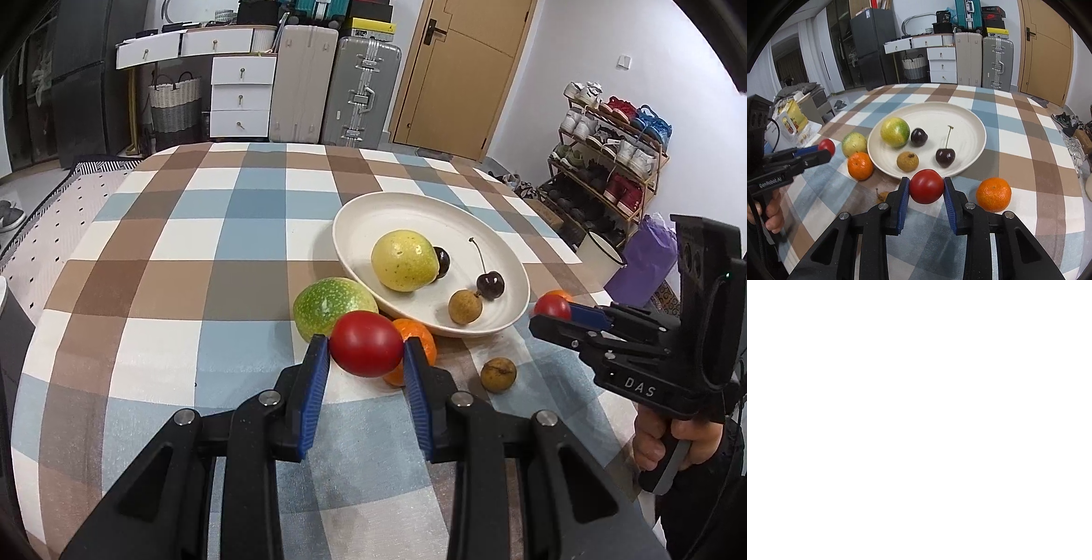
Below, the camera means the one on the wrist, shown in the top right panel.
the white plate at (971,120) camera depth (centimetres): 23.3
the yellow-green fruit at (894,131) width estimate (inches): 1.8
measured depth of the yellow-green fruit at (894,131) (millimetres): 191
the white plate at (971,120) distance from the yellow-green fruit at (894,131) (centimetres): 14.0
